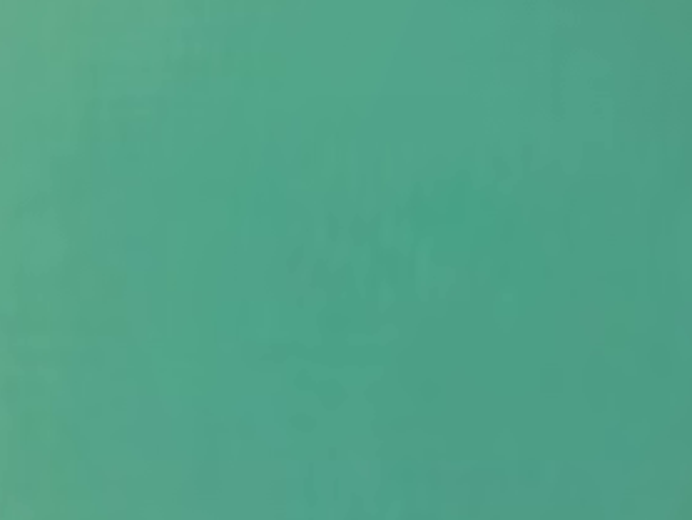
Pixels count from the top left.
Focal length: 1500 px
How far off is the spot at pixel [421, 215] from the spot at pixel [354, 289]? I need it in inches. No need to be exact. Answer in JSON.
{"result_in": 1}
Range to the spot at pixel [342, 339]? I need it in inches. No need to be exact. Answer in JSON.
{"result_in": 17}
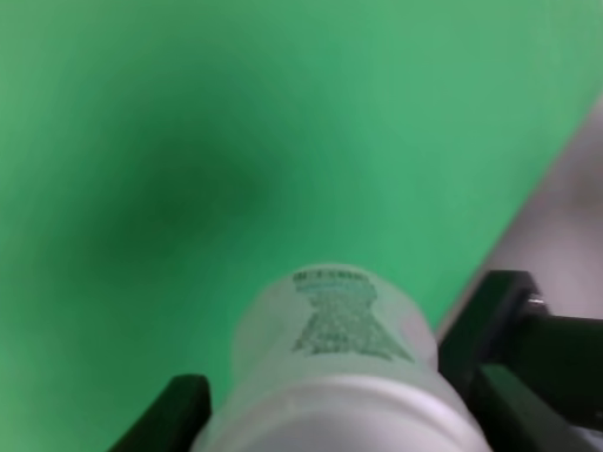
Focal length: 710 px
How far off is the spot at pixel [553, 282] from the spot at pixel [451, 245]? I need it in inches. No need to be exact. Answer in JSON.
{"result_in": 8}
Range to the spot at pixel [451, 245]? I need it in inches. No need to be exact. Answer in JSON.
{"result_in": 19}
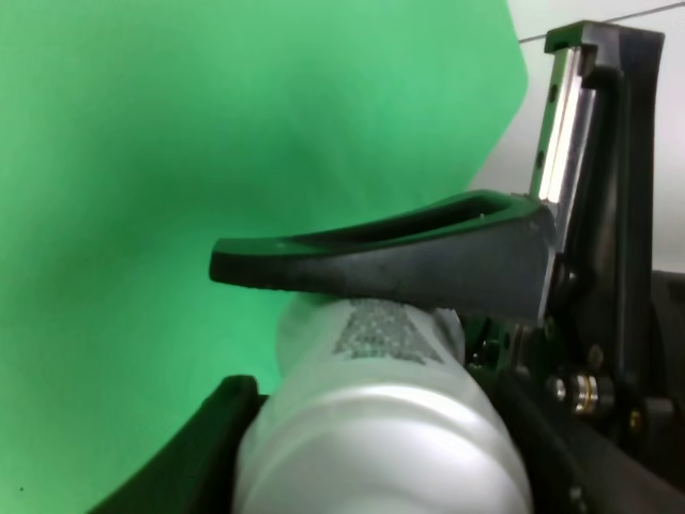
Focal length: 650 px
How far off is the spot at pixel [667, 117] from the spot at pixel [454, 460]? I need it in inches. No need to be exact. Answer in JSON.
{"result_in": 27}
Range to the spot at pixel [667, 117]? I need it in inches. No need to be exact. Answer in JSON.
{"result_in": 26}
